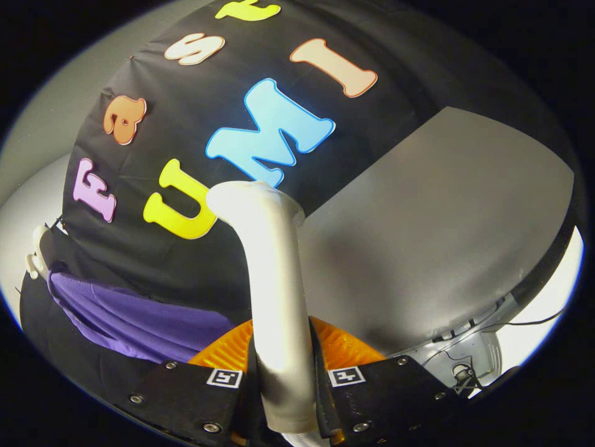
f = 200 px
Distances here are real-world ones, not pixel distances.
Measured point to point, the spot at pixel column 389, row 107 and the spot at pixel column 229, row 268 are 0.99 m apart.
Ranking the spot at pixel column 112, row 232 and the spot at pixel column 144, row 286 by depth, the farther comes out as the spot at pixel column 144, row 286.
Seen from the camera, the spot at pixel column 238, row 119 lies at a depth of 0.54 m.
In this image, the depth of the spot at pixel column 138, row 203 is roughly 0.66 m.
Measured point to point, the spot at pixel column 311, row 123 and the spot at pixel column 112, row 232 are 1.04 m apart.
The spot at pixel column 144, row 286 and the spot at pixel column 238, row 119 are 1.02 m apart.
